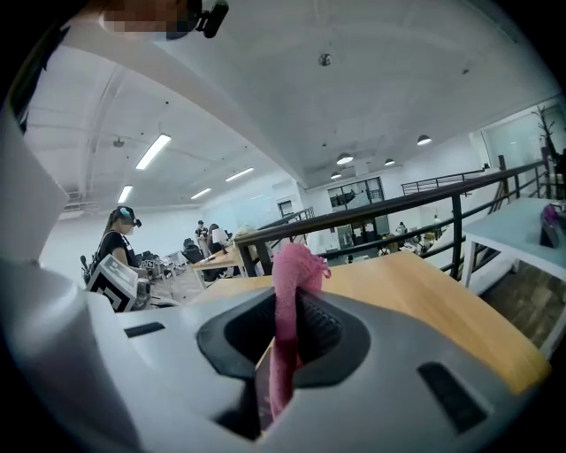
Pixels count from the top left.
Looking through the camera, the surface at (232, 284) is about 0.73 m away.
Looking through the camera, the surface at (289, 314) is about 0.08 m away.
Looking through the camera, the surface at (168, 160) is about 2.98 m away.
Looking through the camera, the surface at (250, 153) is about 4.39 m away.
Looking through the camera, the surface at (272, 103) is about 2.22 m away.
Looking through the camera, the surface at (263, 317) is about 0.07 m away.
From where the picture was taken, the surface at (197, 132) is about 2.56 m away.
